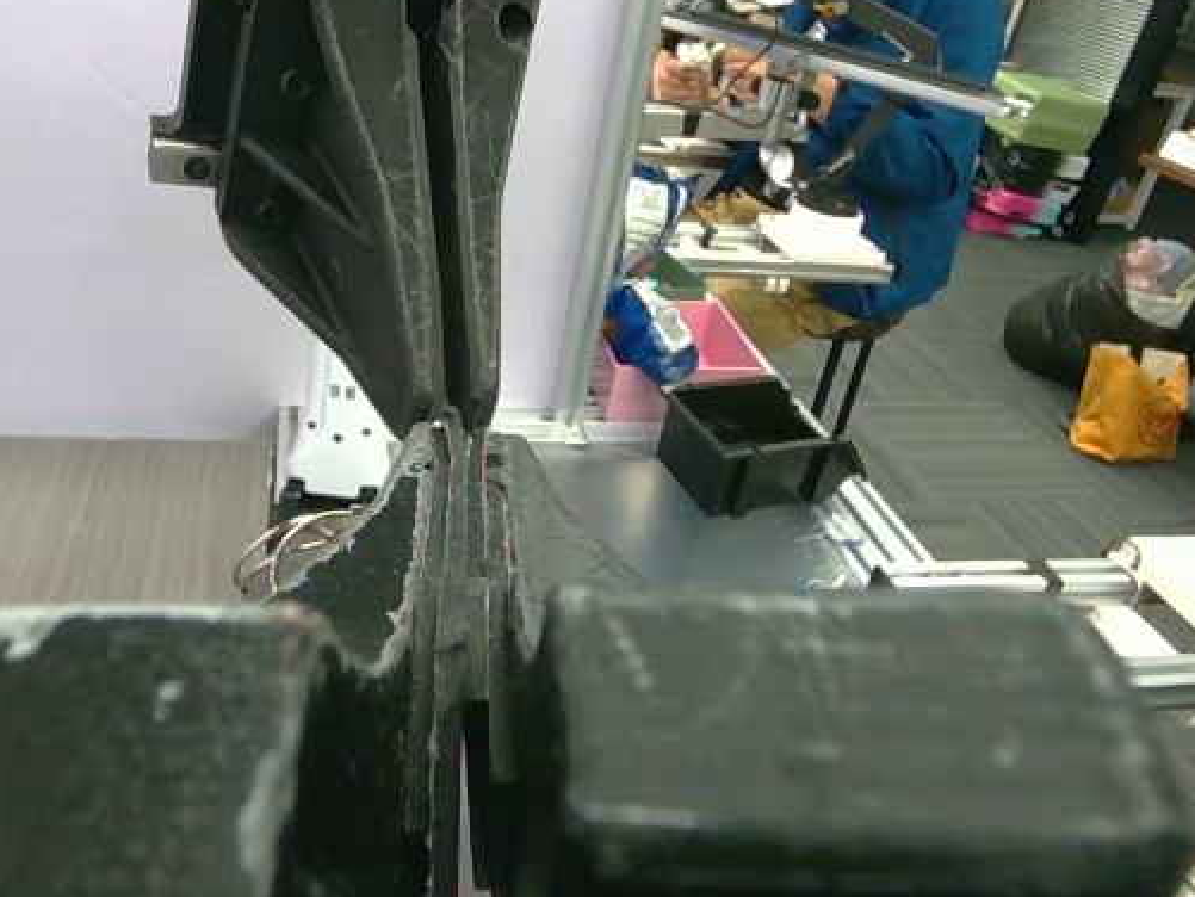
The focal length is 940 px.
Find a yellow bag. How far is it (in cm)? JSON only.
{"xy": [1134, 406], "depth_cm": 262.6}
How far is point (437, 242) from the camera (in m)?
0.172
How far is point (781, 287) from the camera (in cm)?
148.5
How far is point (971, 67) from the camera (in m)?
1.304
